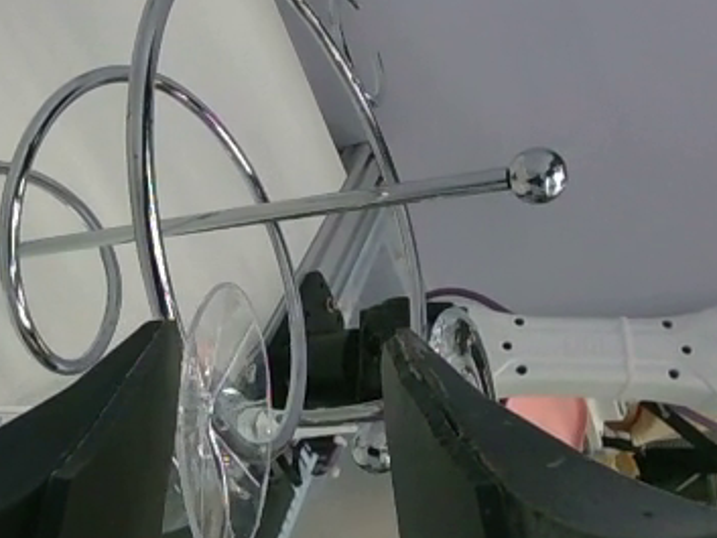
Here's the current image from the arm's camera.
distance camera to the spot at pixel column 541, row 47 ... 30 inches
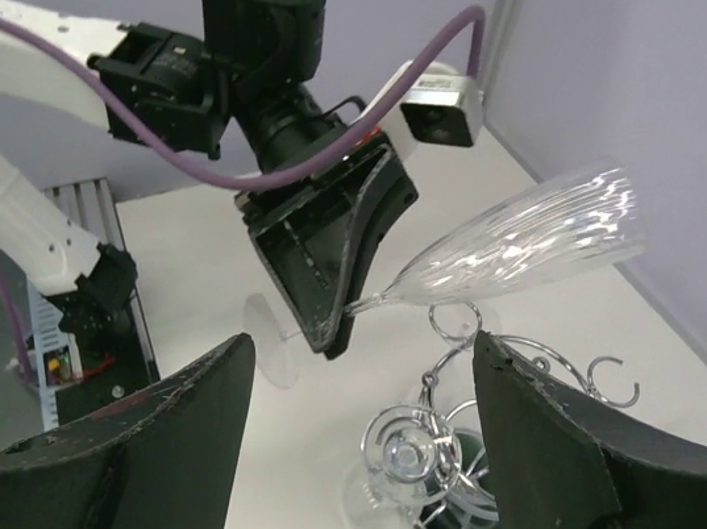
distance camera to the spot at pixel column 428, row 205 ... 35 inches
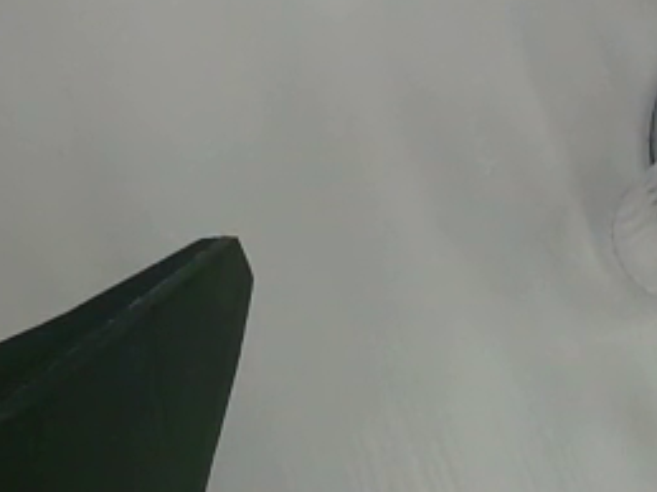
distance camera to the spot at pixel column 404, row 120 ... 17 inches
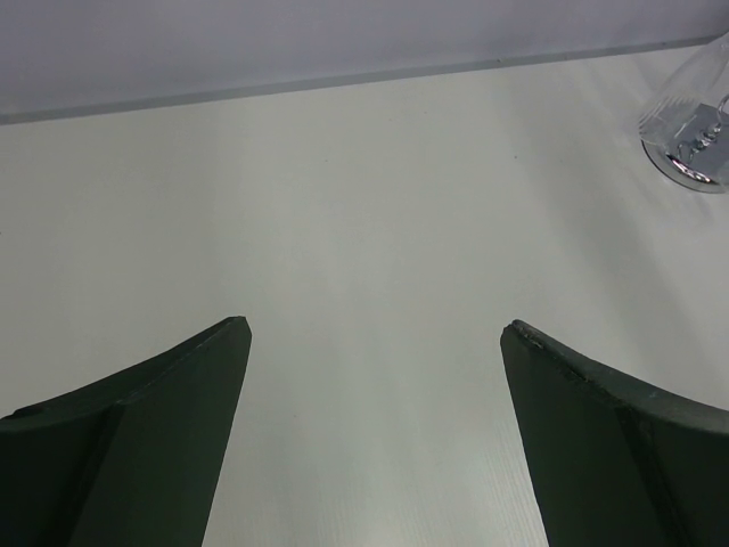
distance camera to the spot at pixel column 620, row 188 ... 22 inches
